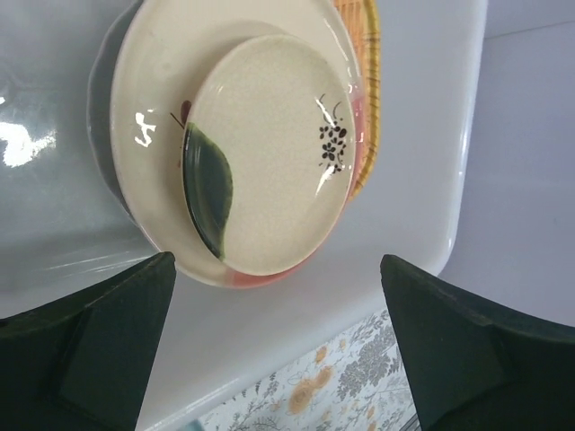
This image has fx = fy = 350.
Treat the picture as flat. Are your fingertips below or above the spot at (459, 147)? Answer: below
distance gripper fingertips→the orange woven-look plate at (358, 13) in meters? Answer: 0.227
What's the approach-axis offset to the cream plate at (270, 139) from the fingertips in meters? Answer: 0.113
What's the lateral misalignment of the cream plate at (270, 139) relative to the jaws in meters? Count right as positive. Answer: -0.006
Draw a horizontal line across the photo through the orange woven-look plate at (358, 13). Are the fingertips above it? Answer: no
